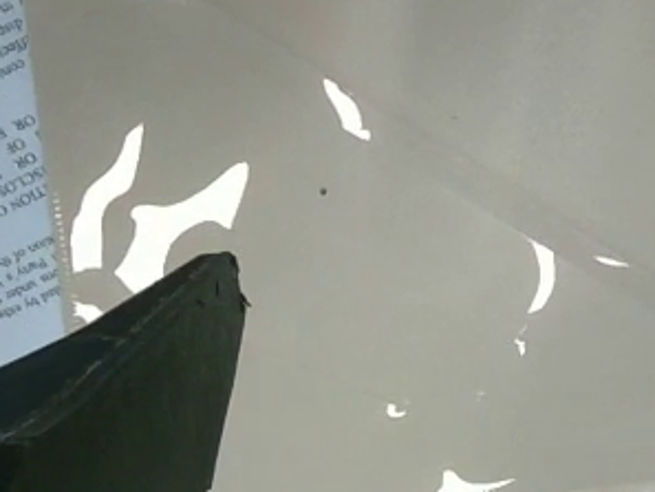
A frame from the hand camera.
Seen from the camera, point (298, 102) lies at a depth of 10 in.
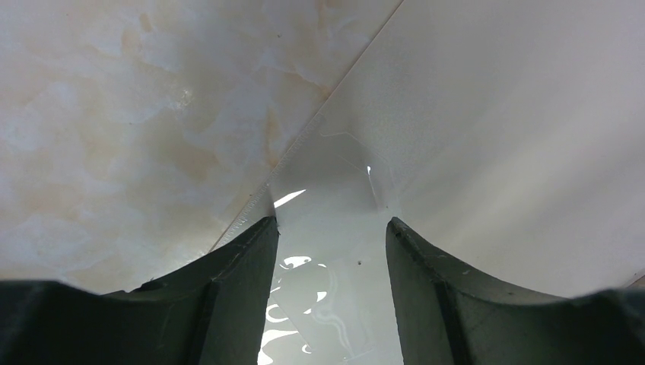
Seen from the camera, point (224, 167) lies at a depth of 5 in.
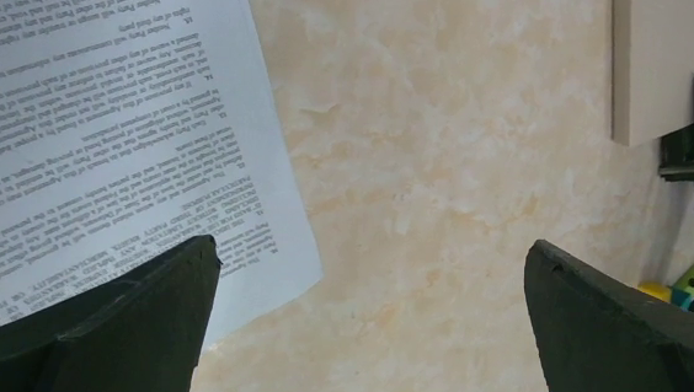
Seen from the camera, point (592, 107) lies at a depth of 18 in.
